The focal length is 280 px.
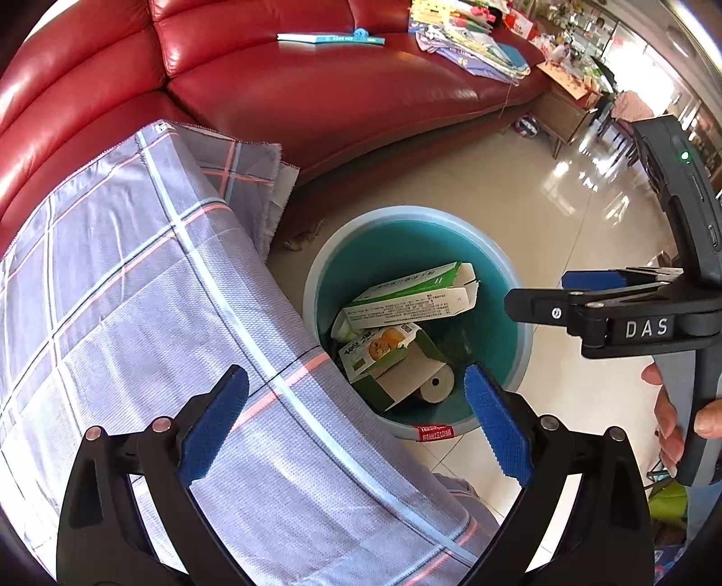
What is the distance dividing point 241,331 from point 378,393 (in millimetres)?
176

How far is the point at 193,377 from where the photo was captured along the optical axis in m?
0.14

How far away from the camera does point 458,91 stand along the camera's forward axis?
1.908 ft

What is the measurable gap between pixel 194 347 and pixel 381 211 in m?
0.21

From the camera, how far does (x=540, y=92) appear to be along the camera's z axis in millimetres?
952

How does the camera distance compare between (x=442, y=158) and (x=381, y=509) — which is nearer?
(x=381, y=509)

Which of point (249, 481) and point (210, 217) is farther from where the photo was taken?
point (210, 217)

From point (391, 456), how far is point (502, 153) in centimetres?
148.0

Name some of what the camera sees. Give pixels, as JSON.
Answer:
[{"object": "teal book", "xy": [331, 39]}]

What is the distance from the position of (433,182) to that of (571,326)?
38.21 inches

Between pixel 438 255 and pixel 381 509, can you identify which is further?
pixel 438 255

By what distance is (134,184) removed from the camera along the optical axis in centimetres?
20.1

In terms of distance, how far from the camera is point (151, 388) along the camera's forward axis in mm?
135

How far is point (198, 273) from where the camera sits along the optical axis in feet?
0.56

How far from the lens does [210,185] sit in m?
0.21

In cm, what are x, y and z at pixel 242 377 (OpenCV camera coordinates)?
(-4.7, 3.5, 10.2)

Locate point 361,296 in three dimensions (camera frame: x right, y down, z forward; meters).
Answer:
(0.005, 0.008, 0.364)

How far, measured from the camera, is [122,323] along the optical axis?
0.15 meters
